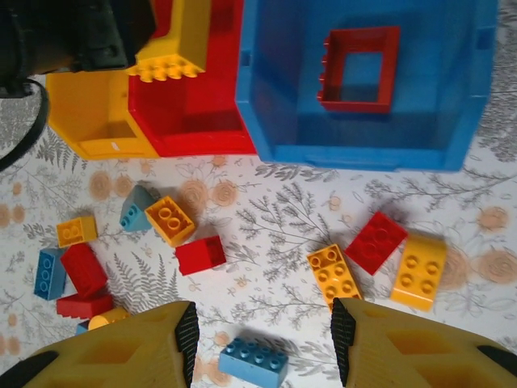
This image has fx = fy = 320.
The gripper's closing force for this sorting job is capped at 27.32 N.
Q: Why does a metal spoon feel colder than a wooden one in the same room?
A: Metal conducts heat away from the skin faster than wood does.
Q: Compared with the jaws, is the red brick at (377,240) on the left or the right?
A: right
Q: in the cam frame, jaws up or down toward the blue brick at (253,361)
A: down
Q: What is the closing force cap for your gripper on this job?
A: 27.32 N
Q: What movement along the gripper's own three axes takes its tips to the red frame lego at (389,68)?
A: right by 10.6 cm / up by 5.6 cm / forward by 20.5 cm
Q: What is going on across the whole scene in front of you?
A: Loose toy bricks are spread over a pale surface printed with leaves and flowers, with coloured bins behind them. Your gripper fingers reach in from the bottom edge, and a black device comes in at the upper left next to a yellow brick.
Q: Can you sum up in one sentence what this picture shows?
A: Colourful toy building bricks lie scattered on a plant-patterned surface in front of yellow, red and blue bins.
